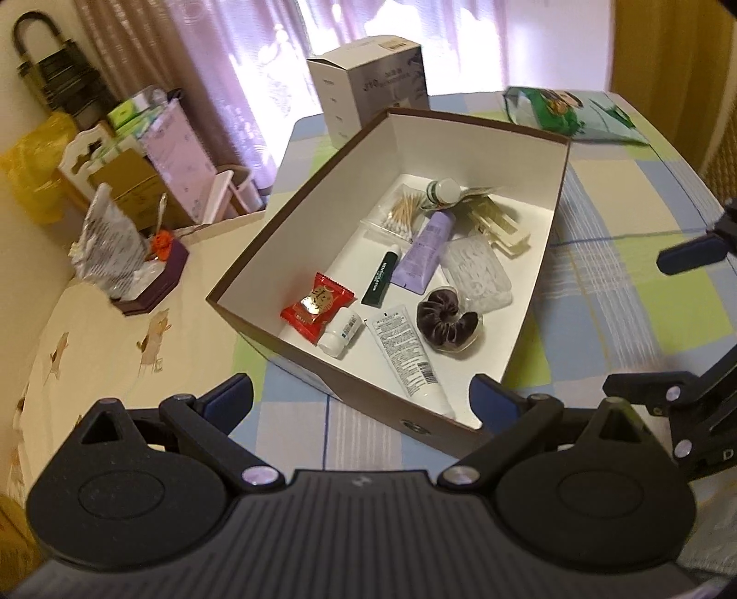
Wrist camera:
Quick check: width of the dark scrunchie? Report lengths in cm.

That'd be about 5.8 cm.

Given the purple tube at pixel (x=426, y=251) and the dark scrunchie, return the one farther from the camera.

Looks like the purple tube.

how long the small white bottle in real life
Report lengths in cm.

It measures roughly 5.1 cm.

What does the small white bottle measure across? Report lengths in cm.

Around 2.9 cm, I'd say.

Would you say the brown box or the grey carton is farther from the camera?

The farther one is the grey carton.

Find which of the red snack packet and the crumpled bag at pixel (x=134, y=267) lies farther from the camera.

The crumpled bag, it's more distant.

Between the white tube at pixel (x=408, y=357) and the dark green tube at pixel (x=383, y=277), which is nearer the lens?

Closer: the white tube

